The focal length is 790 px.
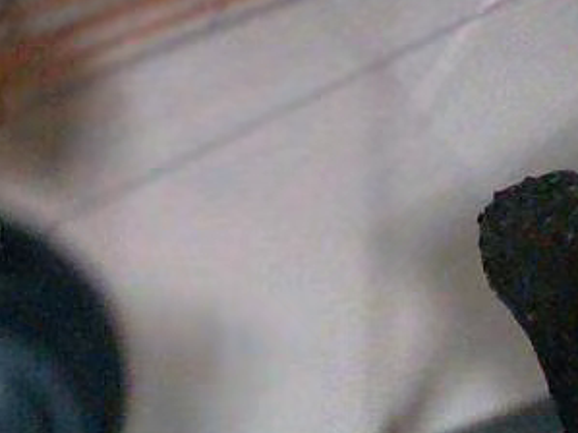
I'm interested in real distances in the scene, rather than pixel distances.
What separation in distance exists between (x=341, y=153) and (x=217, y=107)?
14.1 cm

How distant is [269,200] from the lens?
803 mm

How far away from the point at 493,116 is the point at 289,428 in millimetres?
410

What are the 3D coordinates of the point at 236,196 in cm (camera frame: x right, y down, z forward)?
(-5.5, -2.1, 79.9)

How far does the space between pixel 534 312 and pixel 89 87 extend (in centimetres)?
77.3

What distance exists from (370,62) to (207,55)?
7.25 inches

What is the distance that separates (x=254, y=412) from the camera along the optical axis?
716mm

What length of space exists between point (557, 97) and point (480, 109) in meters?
0.095

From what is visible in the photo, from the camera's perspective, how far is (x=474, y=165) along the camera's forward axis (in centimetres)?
85.9

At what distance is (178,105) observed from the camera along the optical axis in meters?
0.826

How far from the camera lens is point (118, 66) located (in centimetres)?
83.1

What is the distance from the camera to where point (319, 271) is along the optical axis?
0.782m

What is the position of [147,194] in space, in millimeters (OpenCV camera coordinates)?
(-144, -23, 784)

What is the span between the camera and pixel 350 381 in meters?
0.744

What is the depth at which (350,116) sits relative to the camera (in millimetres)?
855

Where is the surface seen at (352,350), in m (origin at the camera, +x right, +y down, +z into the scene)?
(0.057, 0.123, 0.756)

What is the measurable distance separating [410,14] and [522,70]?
14.2 centimetres

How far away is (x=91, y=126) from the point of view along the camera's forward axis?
802 millimetres
